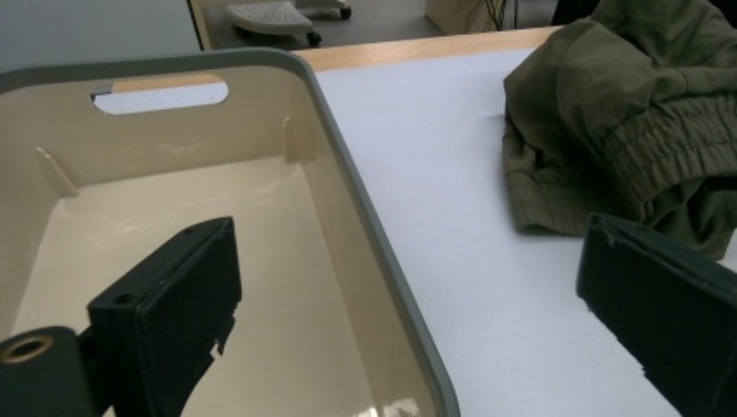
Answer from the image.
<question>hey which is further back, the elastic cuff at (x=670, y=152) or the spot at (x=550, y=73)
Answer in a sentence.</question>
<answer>Of the pair the elastic cuff at (x=670, y=152) and the spot at (x=550, y=73), the one farther out is the spot at (x=550, y=73).</answer>
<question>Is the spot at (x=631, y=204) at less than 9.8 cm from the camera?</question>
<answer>nope</answer>
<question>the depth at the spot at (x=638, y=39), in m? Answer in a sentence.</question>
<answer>The estimated depth of the spot at (x=638, y=39) from the camera is 0.262 m.</answer>
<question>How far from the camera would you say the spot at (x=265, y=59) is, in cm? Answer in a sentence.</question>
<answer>The camera is separated from the spot at (x=265, y=59) by 25.3 cm.</answer>
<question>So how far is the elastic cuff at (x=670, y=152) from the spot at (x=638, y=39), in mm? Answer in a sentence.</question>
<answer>Measured point to point, the elastic cuff at (x=670, y=152) and the spot at (x=638, y=39) are 109 mm apart.</answer>
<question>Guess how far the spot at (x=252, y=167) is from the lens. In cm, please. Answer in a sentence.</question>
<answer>In camera coordinates, the spot at (x=252, y=167) has a depth of 29.8 cm.</answer>
